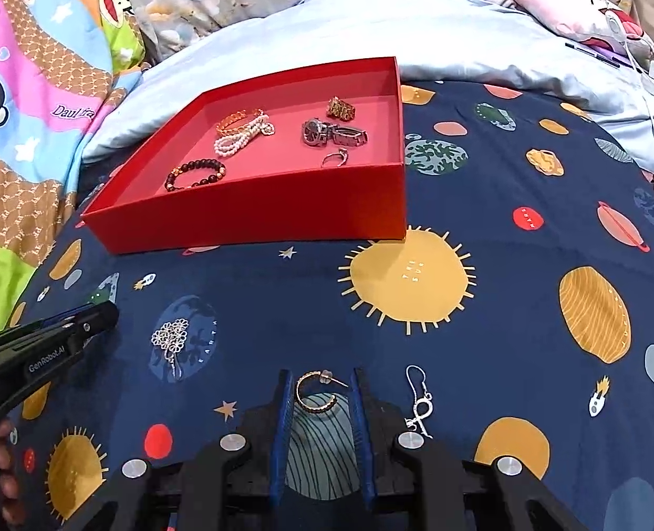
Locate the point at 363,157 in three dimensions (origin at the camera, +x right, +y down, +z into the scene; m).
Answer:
(0.029, -0.086, 0.248)

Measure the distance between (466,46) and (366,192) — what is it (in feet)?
1.31

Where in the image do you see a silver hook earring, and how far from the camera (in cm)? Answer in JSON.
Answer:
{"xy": [419, 401], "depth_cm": 12.3}

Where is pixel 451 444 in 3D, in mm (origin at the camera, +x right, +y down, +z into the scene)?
(51, 70, 109)

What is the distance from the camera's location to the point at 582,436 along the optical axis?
0.09 metres

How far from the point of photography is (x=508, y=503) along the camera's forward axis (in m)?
0.05

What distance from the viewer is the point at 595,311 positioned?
0.418 ft

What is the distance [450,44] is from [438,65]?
11.4 centimetres

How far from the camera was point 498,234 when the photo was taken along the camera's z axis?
171mm

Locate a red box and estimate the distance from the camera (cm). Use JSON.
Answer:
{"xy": [267, 209], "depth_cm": 17.8}

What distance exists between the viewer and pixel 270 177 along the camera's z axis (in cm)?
16.0

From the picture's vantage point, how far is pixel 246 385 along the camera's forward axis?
14.5cm

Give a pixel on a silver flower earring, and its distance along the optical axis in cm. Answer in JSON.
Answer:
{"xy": [170, 339], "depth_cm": 17.2}

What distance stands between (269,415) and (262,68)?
463 millimetres

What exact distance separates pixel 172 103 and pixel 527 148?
17.83 inches

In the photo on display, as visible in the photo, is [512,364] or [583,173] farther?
[583,173]

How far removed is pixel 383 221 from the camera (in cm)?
17.2

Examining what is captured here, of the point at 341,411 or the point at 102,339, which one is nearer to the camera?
the point at 341,411

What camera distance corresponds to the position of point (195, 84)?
0.44m

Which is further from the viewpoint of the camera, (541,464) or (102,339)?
(102,339)
